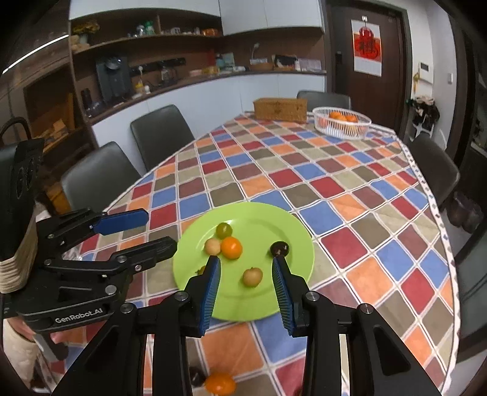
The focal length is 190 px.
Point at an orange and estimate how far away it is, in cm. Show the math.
Position in the image: (230, 246)
Opposite edges: (223, 239), (239, 256)
Span in pixels = sqrt((239 - 223)^2 + (256 - 239)^2) = 23 px
True span: about 3.7 cm
Depth = focal length * true span / span in pixels = 190 * 3.7 / 23 = 30.6 cm
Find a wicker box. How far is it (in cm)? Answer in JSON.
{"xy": [281, 109], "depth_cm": 78.4}
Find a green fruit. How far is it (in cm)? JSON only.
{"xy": [224, 230], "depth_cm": 31.1}
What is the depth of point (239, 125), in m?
0.83
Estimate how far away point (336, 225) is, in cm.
32.3
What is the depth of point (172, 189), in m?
0.47
